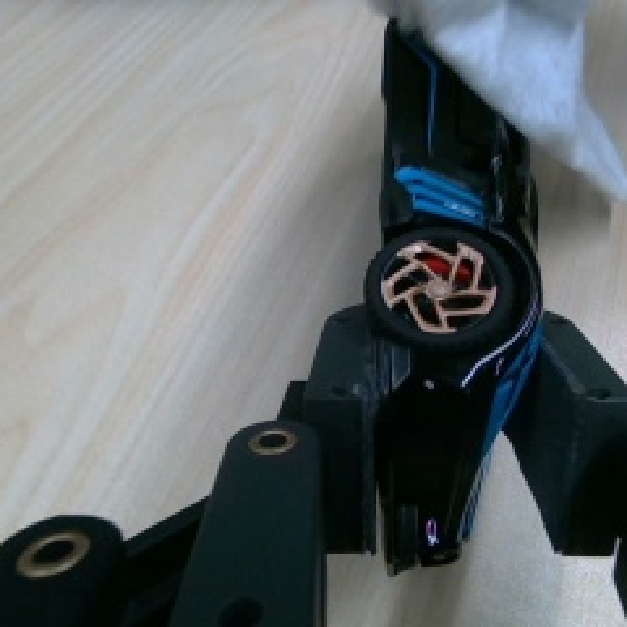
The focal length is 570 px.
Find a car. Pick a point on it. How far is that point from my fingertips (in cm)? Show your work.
Where the fingertips would meet: at (442, 351), depth: about 11.4 cm
Car: at (453, 304), depth: about 7.8 cm
Ahead = object depth - fingertip depth = 7.8 - 11.4 = -3.6 cm
Right of the fingertips: about -0.2 cm
Down from the fingertips: about -0.9 cm
Distance = sqrt(ahead^2 + right^2 + down^2) = sqrt((-3.6)^2 + (-0.2)^2 + (-0.9)^2) = 3.7 cm
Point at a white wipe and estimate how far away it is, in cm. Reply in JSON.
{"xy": [531, 69], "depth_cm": 9.4}
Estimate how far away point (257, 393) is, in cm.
14.4
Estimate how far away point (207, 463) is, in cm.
13.4
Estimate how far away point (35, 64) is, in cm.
21.5
